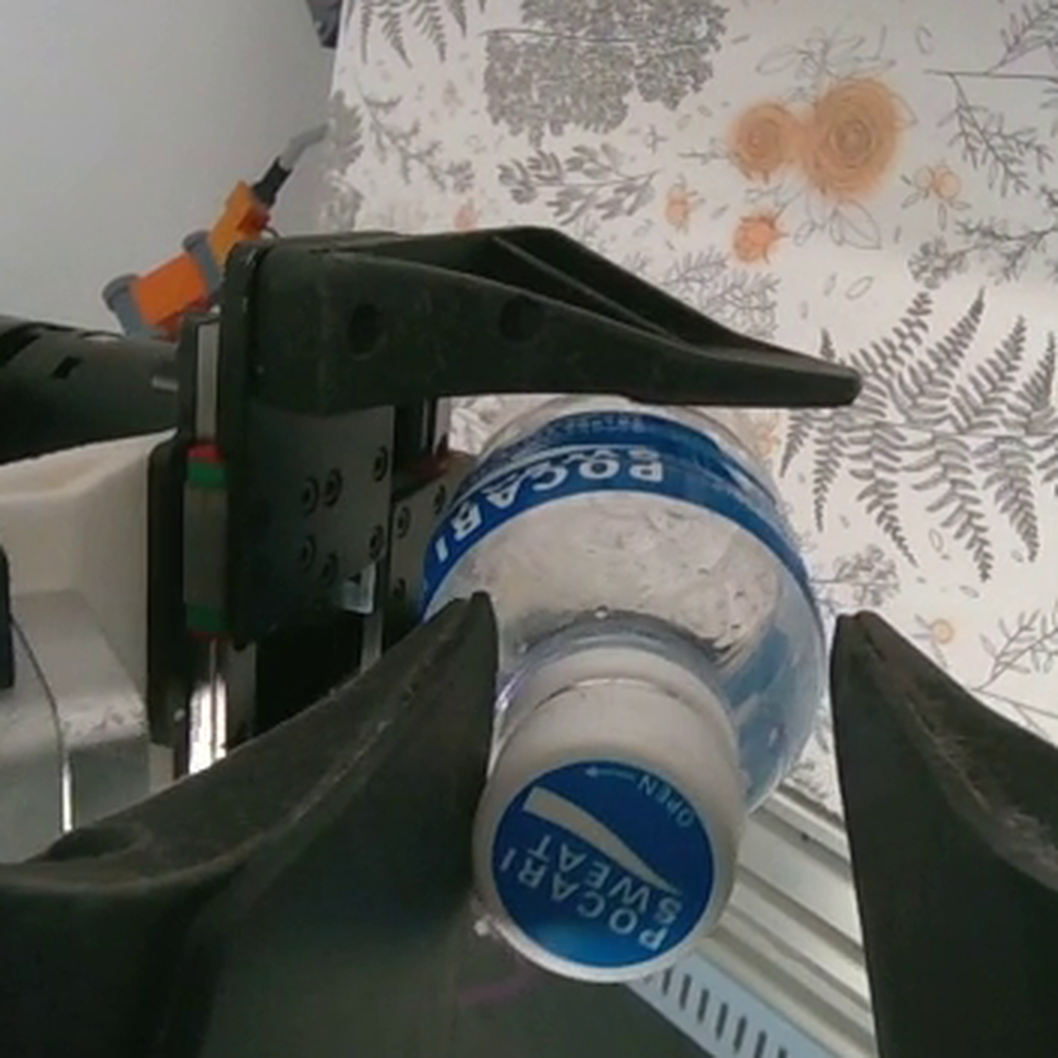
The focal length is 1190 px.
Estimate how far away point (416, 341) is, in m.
0.179
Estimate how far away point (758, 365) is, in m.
0.222
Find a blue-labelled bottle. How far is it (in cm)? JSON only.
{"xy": [620, 527], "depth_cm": 16.5}
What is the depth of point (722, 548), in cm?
16.6
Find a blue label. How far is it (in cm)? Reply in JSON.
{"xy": [599, 849], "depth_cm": 12.5}
